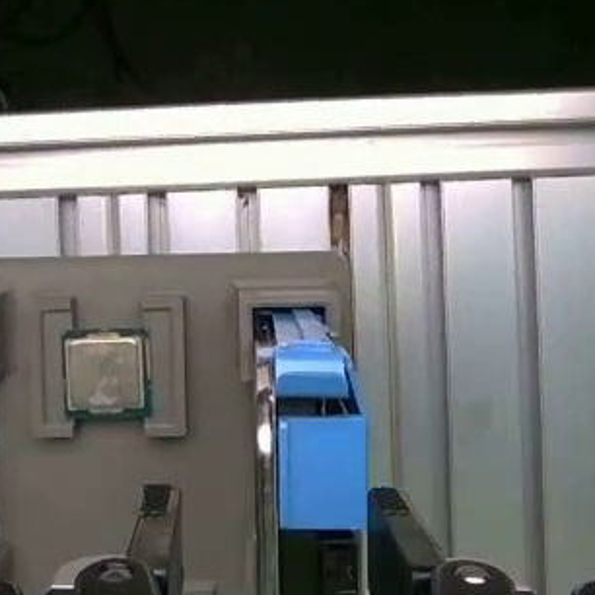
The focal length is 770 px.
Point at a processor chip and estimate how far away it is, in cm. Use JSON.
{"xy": [105, 362], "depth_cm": 32.1}
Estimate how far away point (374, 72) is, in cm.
116.7
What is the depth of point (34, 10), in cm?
119.5
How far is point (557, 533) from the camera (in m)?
0.334
